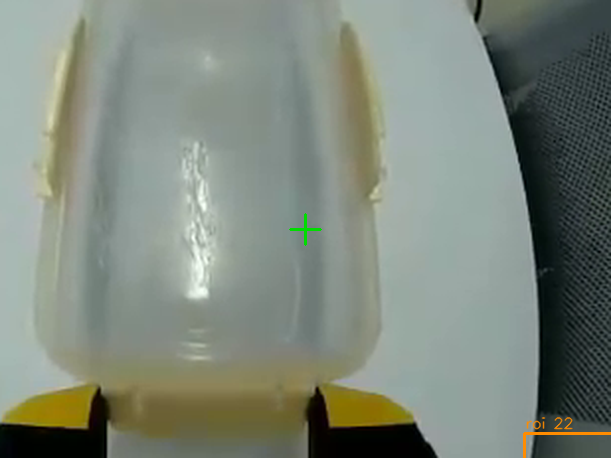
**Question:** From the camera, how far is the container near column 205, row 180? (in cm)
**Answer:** approx. 19.9 centimeters

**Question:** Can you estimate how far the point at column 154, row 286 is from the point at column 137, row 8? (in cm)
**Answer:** approx. 14.5 centimeters

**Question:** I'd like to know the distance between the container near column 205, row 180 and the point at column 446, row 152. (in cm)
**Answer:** approx. 14.3 centimeters

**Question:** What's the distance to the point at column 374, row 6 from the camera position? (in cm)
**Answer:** approx. 26.0 centimeters

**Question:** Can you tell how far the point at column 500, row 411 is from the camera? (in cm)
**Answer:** approx. 21.3 centimeters

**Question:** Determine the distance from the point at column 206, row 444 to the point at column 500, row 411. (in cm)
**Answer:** approx. 16.6 centimeters

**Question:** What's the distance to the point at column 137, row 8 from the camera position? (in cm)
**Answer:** approx. 18.5 centimeters

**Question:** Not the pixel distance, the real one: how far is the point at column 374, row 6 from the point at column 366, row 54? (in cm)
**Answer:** approx. 5.0 centimeters

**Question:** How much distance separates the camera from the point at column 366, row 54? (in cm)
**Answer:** approx. 24.2 centimeters

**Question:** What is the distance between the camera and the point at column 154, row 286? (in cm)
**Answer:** approx. 18.4 centimeters

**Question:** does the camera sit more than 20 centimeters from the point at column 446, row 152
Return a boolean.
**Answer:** true

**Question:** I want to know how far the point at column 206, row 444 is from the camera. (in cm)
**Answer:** approx. 17.4 centimeters

